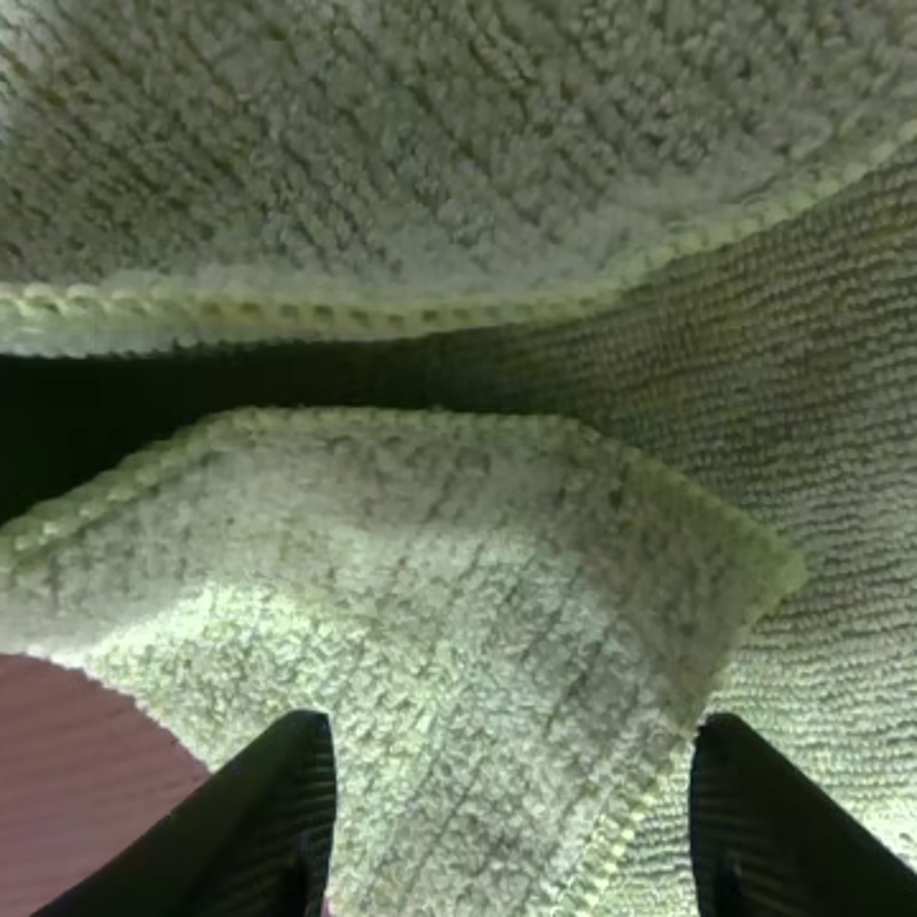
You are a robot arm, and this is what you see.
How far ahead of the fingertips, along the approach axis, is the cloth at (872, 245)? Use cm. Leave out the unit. 1.7
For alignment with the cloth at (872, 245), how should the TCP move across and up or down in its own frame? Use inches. right by 1.6, up by 2.1
